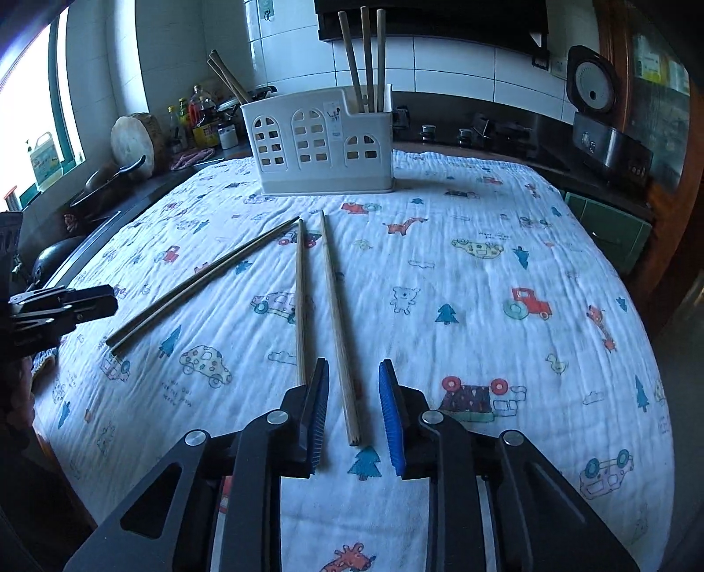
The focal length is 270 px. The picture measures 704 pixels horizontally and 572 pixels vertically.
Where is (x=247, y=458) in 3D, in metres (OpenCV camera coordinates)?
(-0.026, 0.040, 0.057)

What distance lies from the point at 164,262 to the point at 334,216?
0.689 feet

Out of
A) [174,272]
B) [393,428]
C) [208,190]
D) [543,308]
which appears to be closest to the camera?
[393,428]

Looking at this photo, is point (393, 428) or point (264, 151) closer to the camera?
point (393, 428)

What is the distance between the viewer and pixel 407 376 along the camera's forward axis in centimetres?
15.1

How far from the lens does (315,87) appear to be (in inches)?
35.68

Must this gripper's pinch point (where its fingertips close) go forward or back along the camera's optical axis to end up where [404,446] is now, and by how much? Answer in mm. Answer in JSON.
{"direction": "back", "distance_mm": 62}

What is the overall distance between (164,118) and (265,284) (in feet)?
3.793

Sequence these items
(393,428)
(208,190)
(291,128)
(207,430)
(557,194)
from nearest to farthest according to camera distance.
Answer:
(393,428), (207,430), (291,128), (557,194), (208,190)

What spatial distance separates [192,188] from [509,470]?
2.044 feet

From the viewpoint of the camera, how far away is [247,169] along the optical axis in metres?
0.492

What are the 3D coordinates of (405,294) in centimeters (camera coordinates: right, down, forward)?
(4.1, -0.4, 19.7)

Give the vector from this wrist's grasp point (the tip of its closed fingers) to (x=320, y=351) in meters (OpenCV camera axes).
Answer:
(-0.020, -0.004, 0.039)

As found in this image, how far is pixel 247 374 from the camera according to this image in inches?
6.26

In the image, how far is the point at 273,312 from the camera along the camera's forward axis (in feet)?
0.640

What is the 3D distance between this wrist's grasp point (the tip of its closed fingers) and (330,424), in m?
0.033

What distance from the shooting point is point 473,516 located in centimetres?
3.9

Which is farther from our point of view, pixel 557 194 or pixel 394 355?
pixel 557 194

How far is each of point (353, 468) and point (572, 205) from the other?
0.777 meters

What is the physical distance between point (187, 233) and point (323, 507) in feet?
1.145

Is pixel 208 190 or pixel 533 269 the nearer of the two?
pixel 533 269

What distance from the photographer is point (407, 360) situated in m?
0.159

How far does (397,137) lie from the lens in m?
0.655

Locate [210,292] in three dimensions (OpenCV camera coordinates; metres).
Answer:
(-0.125, -0.006, 0.219)

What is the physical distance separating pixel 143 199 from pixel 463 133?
94.0cm

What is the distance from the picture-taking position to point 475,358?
154mm

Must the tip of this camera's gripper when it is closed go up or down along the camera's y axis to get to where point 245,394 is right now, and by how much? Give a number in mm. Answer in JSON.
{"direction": "down", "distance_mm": 21}
